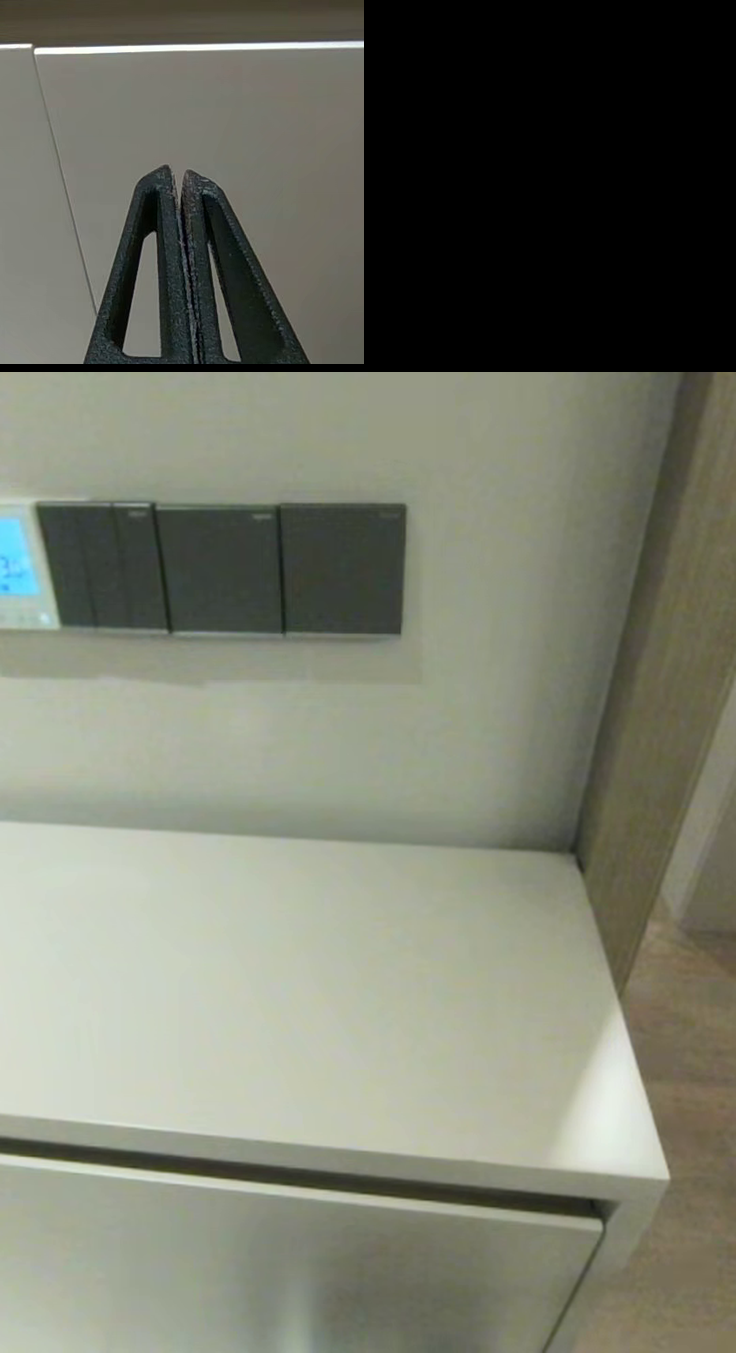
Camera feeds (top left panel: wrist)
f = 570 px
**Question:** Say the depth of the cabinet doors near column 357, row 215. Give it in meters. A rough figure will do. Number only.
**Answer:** 0.36

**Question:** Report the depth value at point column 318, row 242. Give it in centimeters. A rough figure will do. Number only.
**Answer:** 38

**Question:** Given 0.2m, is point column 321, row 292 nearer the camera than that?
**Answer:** no

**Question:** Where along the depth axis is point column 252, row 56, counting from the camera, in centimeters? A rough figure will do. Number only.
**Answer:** 29

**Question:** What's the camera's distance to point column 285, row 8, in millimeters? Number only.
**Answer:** 286

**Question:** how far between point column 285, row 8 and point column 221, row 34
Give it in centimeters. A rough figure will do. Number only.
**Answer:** 3

